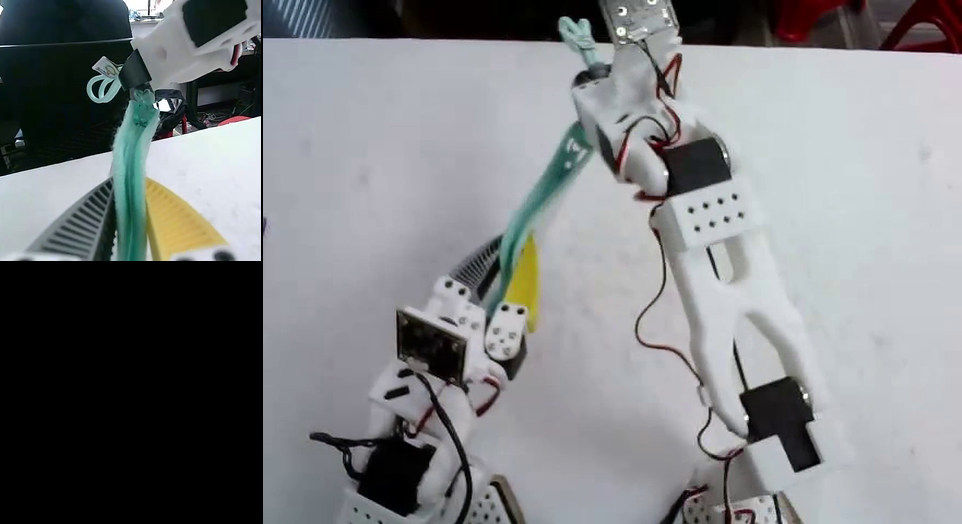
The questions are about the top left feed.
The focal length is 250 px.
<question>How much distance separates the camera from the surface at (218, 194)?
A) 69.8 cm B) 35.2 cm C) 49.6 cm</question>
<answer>B)</answer>
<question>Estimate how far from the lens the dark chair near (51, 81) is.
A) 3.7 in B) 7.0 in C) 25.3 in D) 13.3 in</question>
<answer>C)</answer>
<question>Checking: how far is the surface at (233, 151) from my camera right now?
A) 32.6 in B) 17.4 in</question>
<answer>B)</answer>
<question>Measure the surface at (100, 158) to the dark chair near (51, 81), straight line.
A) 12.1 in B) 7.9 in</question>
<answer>A)</answer>
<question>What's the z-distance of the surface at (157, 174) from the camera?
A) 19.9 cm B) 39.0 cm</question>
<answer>B)</answer>
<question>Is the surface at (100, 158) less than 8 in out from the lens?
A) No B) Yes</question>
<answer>A)</answer>
